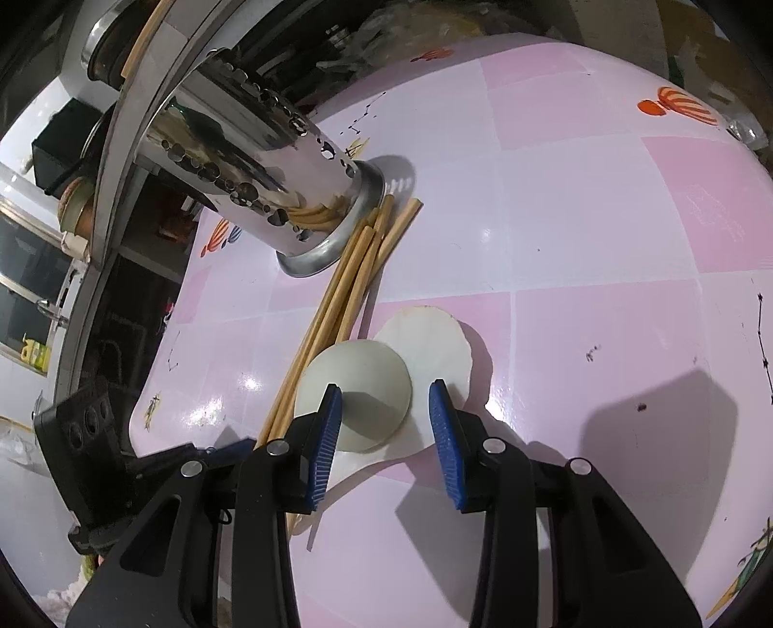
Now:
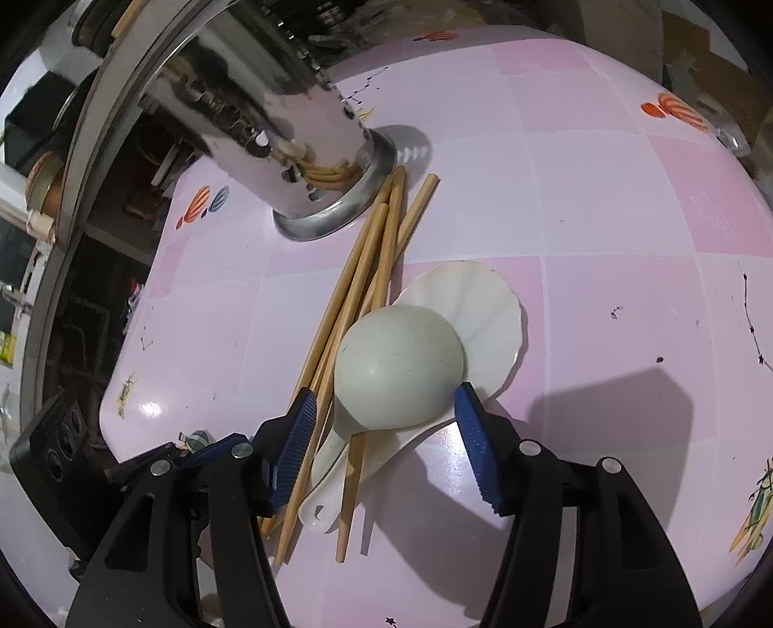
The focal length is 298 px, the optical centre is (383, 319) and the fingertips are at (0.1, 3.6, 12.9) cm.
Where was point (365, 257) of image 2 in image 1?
[335, 298]
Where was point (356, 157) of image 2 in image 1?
[345, 193]
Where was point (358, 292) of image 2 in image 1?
[325, 331]
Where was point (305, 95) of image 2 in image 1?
[292, 146]
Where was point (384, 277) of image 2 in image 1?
[354, 316]
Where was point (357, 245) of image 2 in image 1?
[331, 287]
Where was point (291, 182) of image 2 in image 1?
[279, 226]
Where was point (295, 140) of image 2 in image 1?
[286, 188]
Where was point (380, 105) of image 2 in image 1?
[375, 135]
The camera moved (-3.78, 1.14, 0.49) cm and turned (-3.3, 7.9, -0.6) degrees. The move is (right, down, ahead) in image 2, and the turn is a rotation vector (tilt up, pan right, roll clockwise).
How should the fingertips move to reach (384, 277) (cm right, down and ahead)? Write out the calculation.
Same point in image 1: (354, 316)
Lens distortion: small
Corrected for the turn = (354, 316) rotated by (3.3, -7.9, 0.6) degrees = (312, 298)
Shift in x = 312 − 384 = -72 px
Pixels from centre = 312 − 383 = -71 px
Depth = (focal length × move right − pixels from centre × move ahead) / shift = (298 × (-3.78) − (-71) × 0.49) / (-72) = (-1126.44 − (-34.79)) / (-72) = -1091.65 / (-72) = 15.2 cm
Right of the camera = (x − centre x) × depth / focal length = (384 − 383) × 15.2 / 298 = 0.1 cm
Down from the camera = (y − centre y) × depth / focal length = (277 − 319) × 15.2 / 298 = -2.1 cm
From the fingertips = (right, down, depth) − fingertips = (0.1, -2.1, 15.2) − (0.1, 3.6, 12.9) = (0.0, -5.7, 2.3) cm
Is that point where the fingertips would close? no
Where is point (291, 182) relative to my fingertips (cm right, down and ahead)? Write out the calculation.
Same point in image 1: (279, 226)
Lens distortion: large, but it has little effect on this depth
Corrected for the turn = (279, 226) rotated by (3.3, -7.9, 0.6) degrees = (229, 199)
Shift in x = 229 − 291 = -62 px
Pixels from centre = 229 − 383 = -154 px
Depth = (focal length × move right − pixels from centre × move ahead) / shift = (298 × (-3.78) − (-154) × 0.49) / (-62) = (-1126.44 − (-75.46)) / (-62) = -1050.98 / (-62) = 17.0 cm
Right of the camera ≈ -5.9 cm
Down from the camera ≈ -8.8 cm
From the fingertips = (right, down, depth) − fingertips = (-5.9, -8.8, 17.0) − (0.1, 3.6, 12.9) = (-6.0, -12.4, 4.1) cm
Is that point where the fingertips would close? no
